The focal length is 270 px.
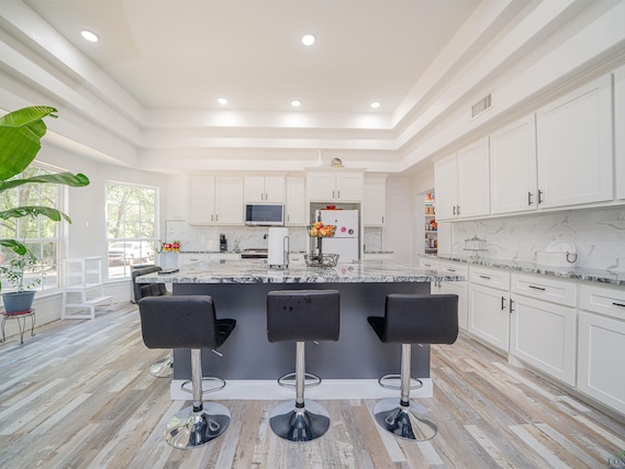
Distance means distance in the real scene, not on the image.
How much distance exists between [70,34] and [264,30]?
201cm

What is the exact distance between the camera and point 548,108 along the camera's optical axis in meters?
2.35

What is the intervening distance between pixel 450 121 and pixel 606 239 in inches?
80.6

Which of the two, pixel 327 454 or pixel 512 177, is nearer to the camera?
pixel 327 454

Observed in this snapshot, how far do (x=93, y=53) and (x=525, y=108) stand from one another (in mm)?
4562

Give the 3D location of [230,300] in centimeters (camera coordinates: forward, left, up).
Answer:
(195, 61, -48)

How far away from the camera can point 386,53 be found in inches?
119

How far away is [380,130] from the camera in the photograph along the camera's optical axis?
4551 mm

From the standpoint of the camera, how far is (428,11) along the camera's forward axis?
96.6 inches

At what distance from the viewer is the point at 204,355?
77.6 inches

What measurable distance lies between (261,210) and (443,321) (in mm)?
3940

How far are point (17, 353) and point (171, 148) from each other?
3466 mm

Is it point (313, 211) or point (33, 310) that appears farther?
point (313, 211)

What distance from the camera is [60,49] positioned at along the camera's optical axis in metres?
2.70

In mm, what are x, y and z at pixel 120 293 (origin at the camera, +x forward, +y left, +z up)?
(4660, 3400, -1047)

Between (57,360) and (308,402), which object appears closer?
(308,402)

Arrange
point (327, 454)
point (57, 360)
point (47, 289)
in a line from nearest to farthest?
point (327, 454) → point (57, 360) → point (47, 289)

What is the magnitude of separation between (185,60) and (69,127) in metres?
1.65

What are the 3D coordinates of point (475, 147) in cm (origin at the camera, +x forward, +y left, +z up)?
(328, -196, 105)

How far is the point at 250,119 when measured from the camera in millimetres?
4352

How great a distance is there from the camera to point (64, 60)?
274 cm

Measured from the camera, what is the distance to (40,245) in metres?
3.56

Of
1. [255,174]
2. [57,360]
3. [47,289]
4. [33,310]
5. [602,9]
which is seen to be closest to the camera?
[602,9]
